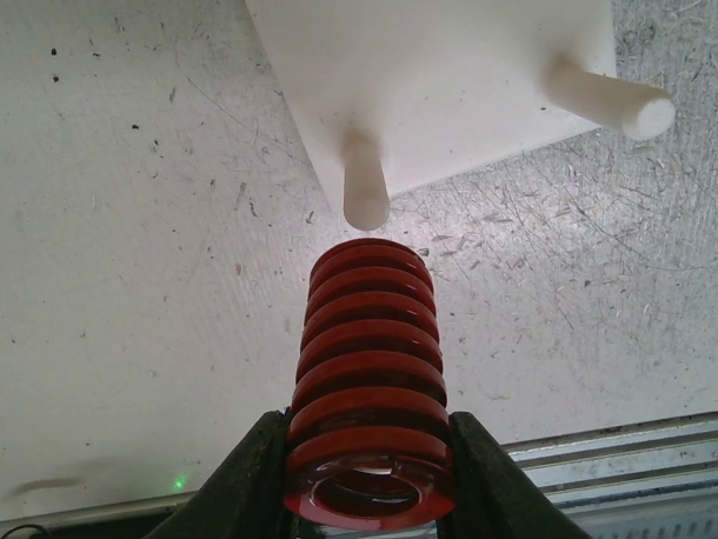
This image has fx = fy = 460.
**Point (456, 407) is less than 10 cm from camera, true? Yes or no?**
No

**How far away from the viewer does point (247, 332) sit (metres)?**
0.240 m

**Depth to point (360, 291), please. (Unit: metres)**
0.100 m

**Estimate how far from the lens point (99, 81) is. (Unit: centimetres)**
18.2 cm

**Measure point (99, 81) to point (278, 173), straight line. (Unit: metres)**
0.077 m

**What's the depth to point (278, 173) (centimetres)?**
20.0 cm

